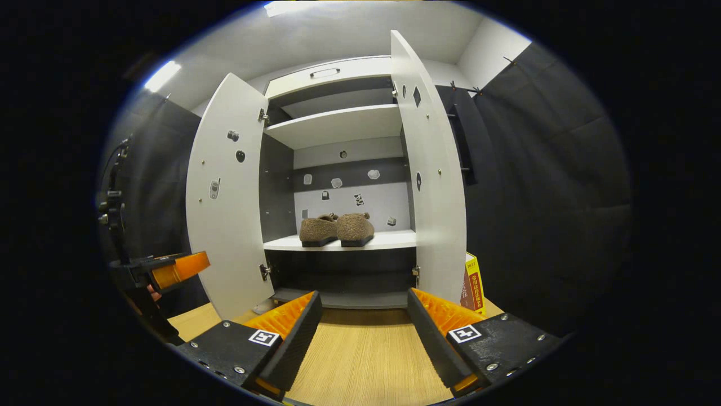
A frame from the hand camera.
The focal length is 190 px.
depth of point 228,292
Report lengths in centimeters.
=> 31.7 cm
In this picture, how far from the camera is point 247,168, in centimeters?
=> 45.3 cm
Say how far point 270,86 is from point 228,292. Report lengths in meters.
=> 0.834 m
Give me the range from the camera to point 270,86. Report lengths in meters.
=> 0.505 m
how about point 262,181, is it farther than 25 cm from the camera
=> yes
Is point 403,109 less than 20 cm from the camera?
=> no
